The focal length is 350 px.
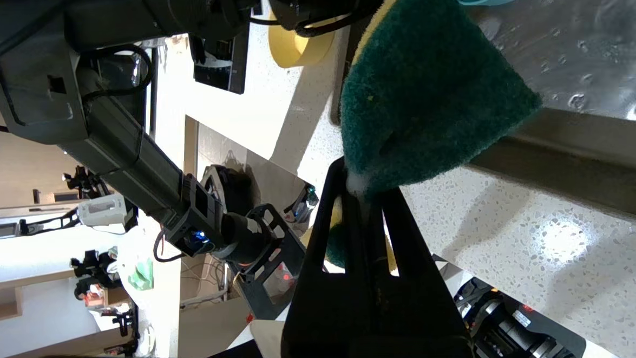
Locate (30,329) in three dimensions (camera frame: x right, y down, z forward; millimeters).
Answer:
(-3259, 1698, 3969)

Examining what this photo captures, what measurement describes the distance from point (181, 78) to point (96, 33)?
77.8 cm

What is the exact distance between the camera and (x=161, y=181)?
0.466 m

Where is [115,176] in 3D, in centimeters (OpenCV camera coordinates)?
(-23.9, -0.3, 41.5)

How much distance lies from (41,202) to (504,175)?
3515mm

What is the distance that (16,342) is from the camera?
12.231ft

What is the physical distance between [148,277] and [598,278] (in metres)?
1.611

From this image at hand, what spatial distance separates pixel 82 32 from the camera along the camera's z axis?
1.024ft

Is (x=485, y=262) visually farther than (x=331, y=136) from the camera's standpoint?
No

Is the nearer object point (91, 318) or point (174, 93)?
point (174, 93)

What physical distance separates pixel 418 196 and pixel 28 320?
5.332 meters

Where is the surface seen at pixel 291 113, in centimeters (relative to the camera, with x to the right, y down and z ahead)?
(-4.3, -10.6, 57.3)

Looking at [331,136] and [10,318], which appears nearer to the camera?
[331,136]

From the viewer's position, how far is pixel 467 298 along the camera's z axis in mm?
1017

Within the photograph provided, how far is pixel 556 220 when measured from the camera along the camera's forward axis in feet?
0.892

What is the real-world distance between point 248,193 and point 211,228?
205.1 cm

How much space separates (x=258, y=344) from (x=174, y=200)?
0.856ft

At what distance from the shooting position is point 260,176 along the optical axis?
2.491 meters

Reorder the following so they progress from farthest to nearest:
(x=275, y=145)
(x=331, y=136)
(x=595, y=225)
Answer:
(x=275, y=145) > (x=331, y=136) > (x=595, y=225)

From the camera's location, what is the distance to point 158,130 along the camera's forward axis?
1.298 m

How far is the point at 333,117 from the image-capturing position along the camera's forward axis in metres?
0.491

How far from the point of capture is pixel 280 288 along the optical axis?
0.621 metres

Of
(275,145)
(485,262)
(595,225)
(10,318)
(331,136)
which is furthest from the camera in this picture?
(10,318)
